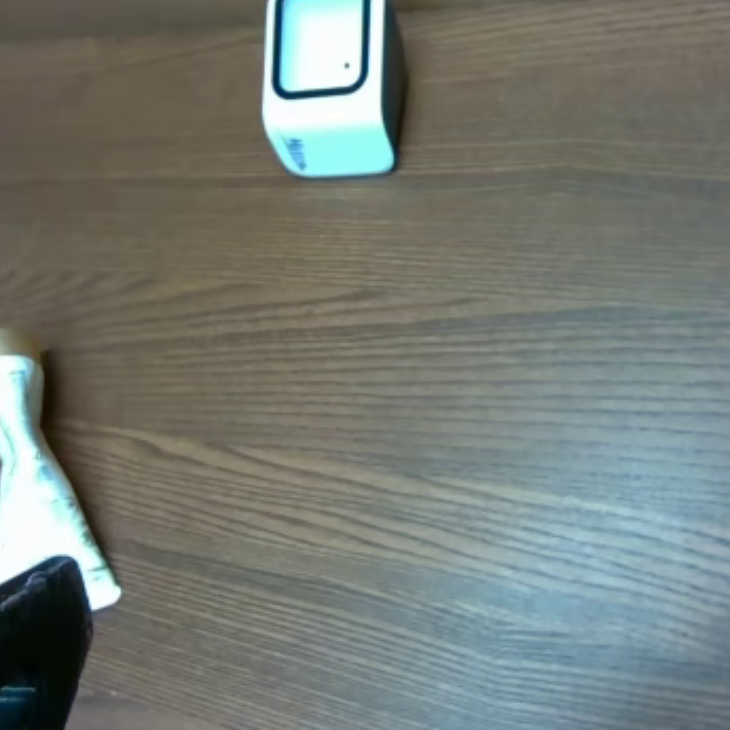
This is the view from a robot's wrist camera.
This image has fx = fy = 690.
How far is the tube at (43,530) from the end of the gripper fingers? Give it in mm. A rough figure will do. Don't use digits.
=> Four hundred twenty-five millimetres.
